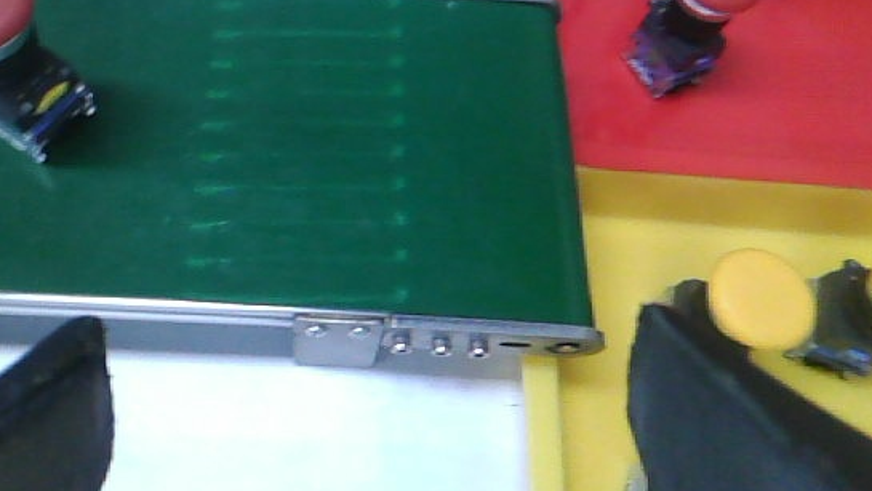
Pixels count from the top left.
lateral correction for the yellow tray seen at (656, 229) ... right: 13 centimetres
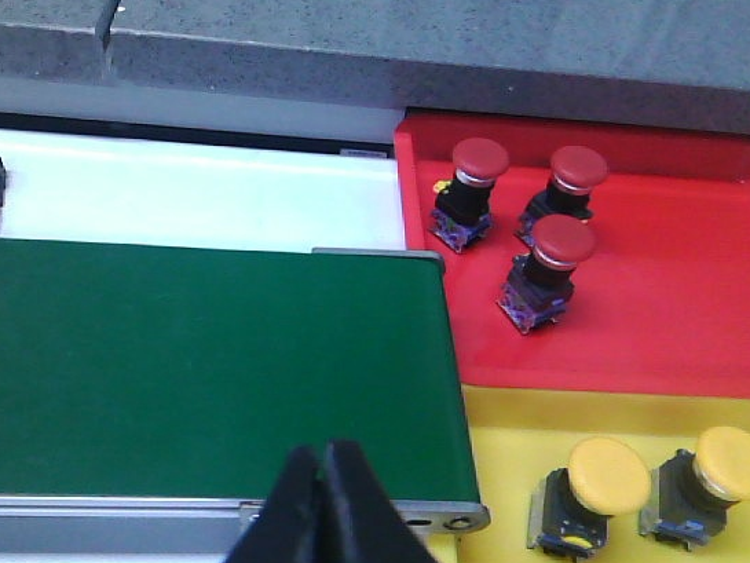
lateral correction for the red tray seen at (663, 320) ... right: 23 centimetres
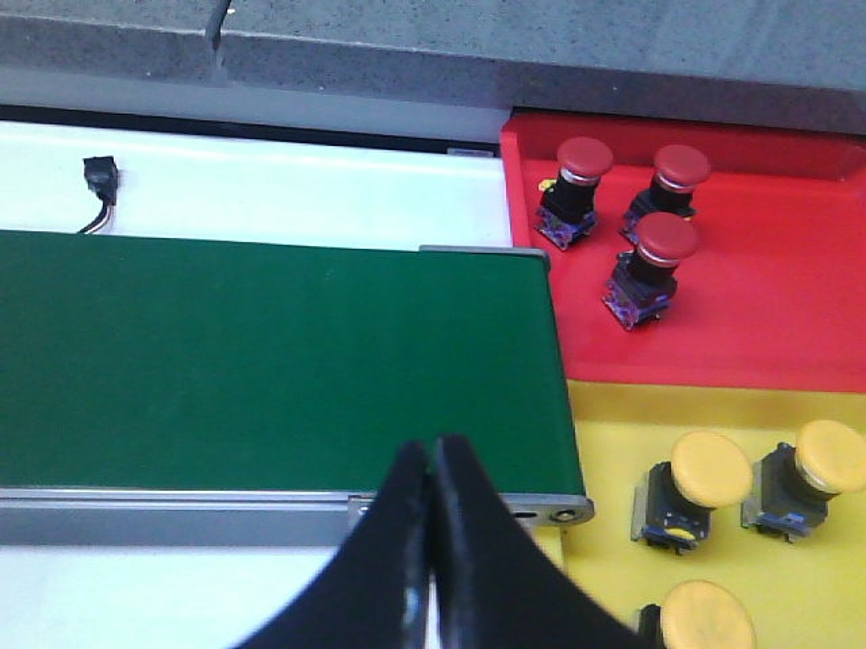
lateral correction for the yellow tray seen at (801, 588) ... right: 19 centimetres
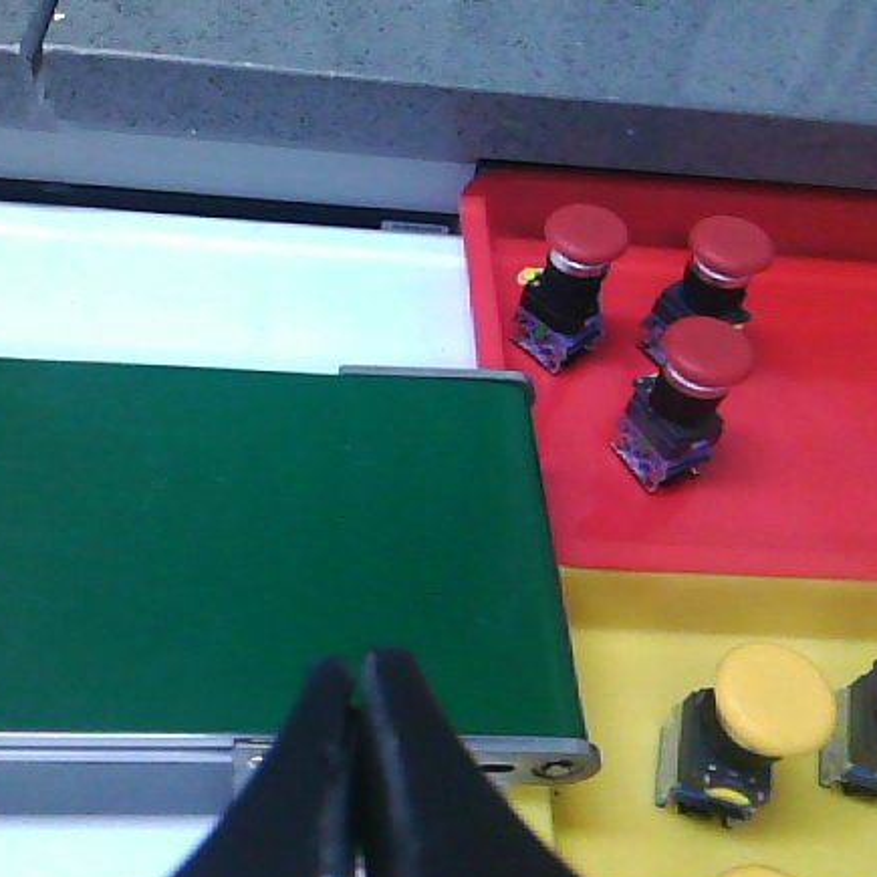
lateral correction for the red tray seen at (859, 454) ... right: 24 centimetres
